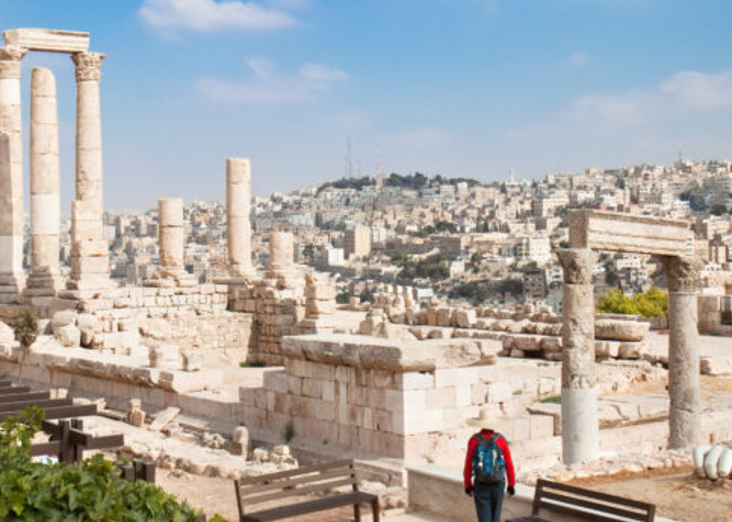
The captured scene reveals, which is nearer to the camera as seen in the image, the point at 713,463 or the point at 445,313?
the point at 713,463

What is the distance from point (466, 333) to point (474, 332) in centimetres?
22

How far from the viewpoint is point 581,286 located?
11641mm

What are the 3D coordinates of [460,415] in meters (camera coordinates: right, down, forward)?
(1.10, 1.80, 11.65)

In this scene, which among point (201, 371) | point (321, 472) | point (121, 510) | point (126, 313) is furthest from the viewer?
point (126, 313)

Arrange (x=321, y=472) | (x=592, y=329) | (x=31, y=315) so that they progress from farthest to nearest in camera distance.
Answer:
(x=31, y=315) → (x=592, y=329) → (x=321, y=472)

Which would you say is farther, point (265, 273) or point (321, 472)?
point (265, 273)

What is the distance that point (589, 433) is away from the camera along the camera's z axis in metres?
11.5

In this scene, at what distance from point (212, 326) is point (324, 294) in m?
3.99

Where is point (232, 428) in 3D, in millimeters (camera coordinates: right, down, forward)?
(-1853, 2319, 13725)

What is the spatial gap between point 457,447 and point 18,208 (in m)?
19.6

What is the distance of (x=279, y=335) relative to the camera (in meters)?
26.2

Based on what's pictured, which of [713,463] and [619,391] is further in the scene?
[619,391]

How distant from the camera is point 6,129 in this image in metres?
26.8

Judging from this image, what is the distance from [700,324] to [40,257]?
18302 mm

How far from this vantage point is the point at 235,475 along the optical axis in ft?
35.3

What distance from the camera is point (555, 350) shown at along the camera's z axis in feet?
71.5

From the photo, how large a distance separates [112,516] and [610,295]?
30749 mm

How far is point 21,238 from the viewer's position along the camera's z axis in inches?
1093

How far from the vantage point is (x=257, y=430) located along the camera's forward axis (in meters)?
13.3

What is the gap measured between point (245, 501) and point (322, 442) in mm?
4283

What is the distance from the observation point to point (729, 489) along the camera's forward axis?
893 cm

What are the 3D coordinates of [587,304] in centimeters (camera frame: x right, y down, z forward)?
(261, 51, 1171)
